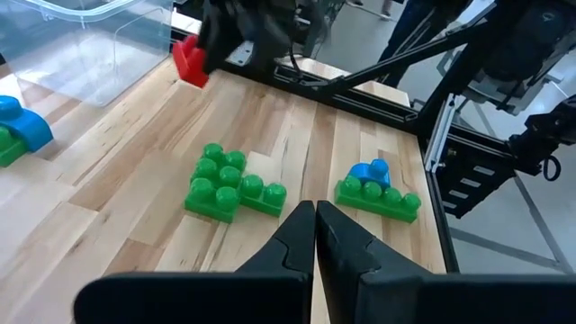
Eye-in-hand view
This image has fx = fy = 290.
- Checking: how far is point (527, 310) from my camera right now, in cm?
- 3.6 cm
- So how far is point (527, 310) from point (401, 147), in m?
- 0.585 m
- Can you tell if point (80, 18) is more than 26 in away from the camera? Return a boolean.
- false
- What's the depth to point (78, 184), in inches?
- 13.7 in
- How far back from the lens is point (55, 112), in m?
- 0.413 m
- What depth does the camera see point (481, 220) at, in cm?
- 177.1 cm
